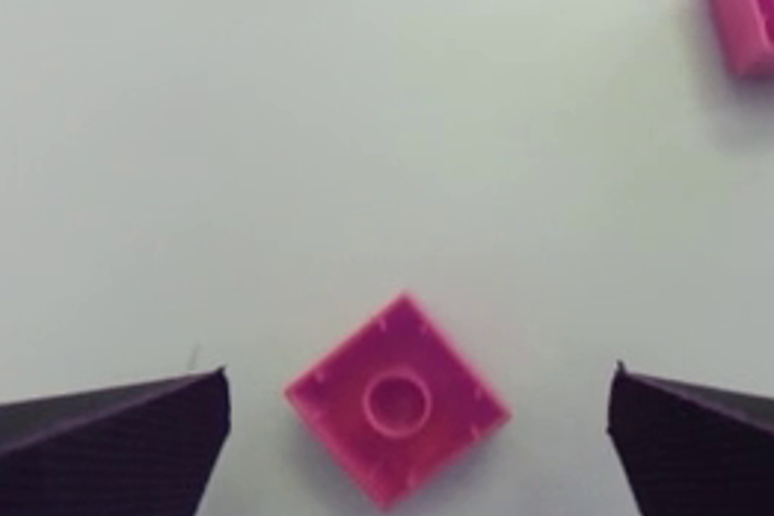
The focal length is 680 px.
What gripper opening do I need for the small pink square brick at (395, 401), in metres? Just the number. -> 0.030
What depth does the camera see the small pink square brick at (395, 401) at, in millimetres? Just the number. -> 125
